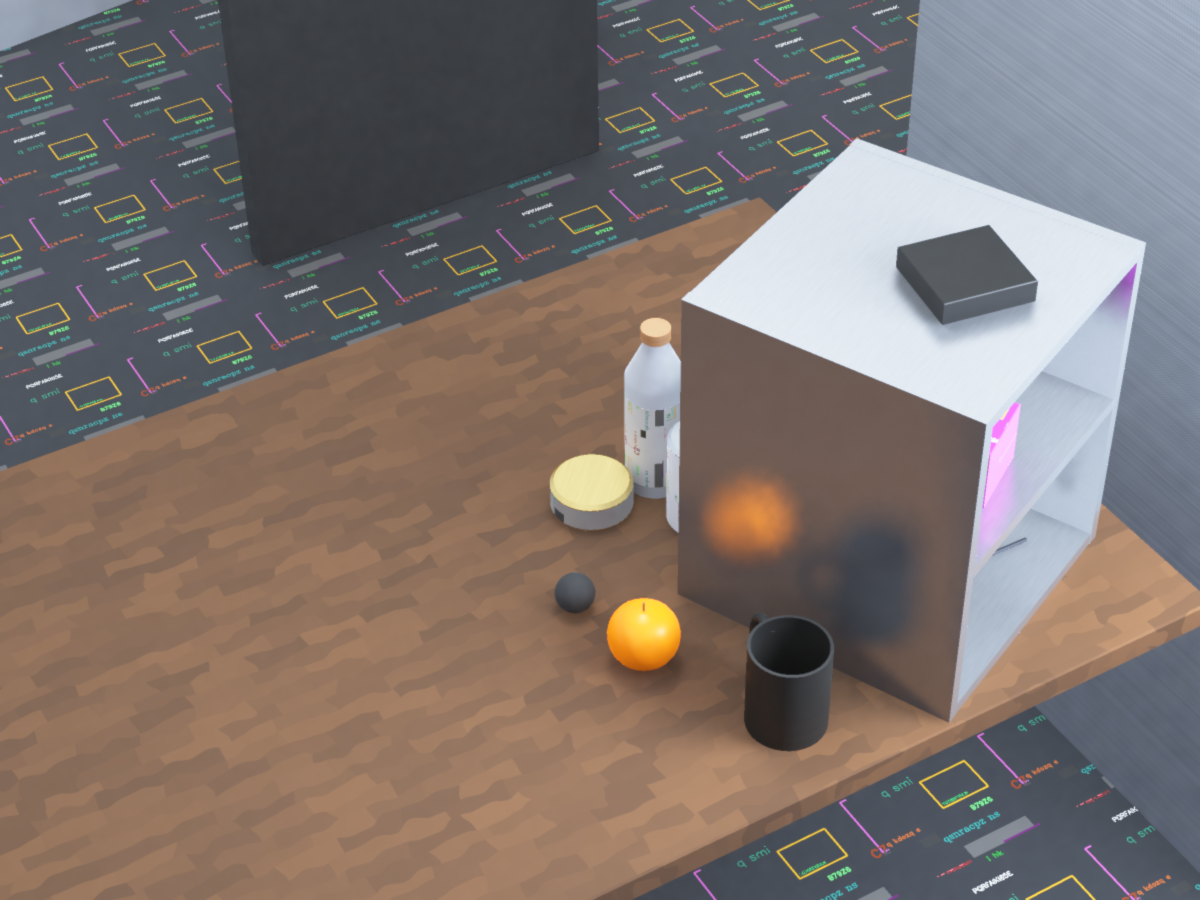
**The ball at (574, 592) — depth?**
230 cm.

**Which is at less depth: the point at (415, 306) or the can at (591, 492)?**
The can at (591, 492).

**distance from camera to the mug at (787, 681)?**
212 cm.

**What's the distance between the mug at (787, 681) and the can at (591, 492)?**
37 cm.

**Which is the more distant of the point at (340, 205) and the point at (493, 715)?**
The point at (340, 205).

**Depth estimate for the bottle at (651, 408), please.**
237 cm.

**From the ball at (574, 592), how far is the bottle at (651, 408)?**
21 cm.

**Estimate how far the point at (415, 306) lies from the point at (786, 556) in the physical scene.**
170 cm.

